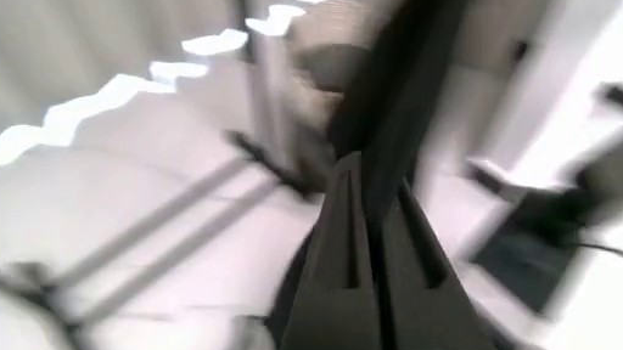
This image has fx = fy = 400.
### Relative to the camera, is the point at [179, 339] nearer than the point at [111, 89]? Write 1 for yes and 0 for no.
1

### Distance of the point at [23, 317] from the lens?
About 41.4 in from the camera.

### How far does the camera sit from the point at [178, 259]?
Maybe 45.3 in.

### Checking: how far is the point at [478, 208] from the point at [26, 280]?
Approximately 52.8 in.

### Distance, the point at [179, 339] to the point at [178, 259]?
It comes to 9.0 in.

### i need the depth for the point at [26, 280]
I'd say 43.0 in.

